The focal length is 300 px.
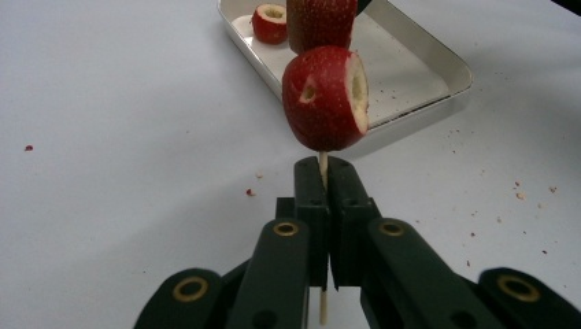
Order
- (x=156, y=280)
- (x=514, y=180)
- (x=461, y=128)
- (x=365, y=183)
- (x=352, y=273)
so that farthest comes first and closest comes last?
(x=461, y=128)
(x=514, y=180)
(x=365, y=183)
(x=156, y=280)
(x=352, y=273)

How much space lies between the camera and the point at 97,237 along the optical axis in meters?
0.118

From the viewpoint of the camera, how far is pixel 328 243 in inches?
3.09

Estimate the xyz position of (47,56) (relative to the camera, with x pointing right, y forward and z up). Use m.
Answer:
(-0.140, 0.169, 0.062)

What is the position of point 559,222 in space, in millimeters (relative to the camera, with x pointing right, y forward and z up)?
(155, 170, -33)

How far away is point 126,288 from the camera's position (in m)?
0.110

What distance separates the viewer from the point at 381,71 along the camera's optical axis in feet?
0.720

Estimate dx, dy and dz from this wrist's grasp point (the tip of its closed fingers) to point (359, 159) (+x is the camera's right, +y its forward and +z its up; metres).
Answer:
(0.029, 0.055, 0.010)

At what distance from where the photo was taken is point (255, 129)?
16.7 cm

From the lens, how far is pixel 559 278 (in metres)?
0.148

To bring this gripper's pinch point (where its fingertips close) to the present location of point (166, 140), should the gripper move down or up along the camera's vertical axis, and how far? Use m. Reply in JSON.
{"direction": "up", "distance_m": 0.020}

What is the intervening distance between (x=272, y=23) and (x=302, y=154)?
0.095 m

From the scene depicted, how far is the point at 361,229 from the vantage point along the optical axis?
0.240 feet

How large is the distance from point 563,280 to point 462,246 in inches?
2.09

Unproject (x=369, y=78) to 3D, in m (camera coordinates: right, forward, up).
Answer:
(0.056, 0.211, 0.061)

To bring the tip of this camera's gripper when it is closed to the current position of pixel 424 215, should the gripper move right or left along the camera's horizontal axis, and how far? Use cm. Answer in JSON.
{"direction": "right", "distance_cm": 6.0}

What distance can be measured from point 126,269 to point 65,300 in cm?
2.1

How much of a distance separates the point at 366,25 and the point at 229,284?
25.7 centimetres

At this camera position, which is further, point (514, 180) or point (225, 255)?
point (514, 180)

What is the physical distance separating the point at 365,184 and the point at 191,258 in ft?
0.307

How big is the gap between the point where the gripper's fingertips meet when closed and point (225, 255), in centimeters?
4.9

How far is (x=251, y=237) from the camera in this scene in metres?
0.130

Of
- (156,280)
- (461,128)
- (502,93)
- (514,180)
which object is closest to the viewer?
(156,280)

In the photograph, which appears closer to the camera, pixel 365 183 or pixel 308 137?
pixel 308 137

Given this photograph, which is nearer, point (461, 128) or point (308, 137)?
point (308, 137)

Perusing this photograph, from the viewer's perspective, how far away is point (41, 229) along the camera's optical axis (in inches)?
4.56

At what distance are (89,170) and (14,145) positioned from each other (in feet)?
0.118
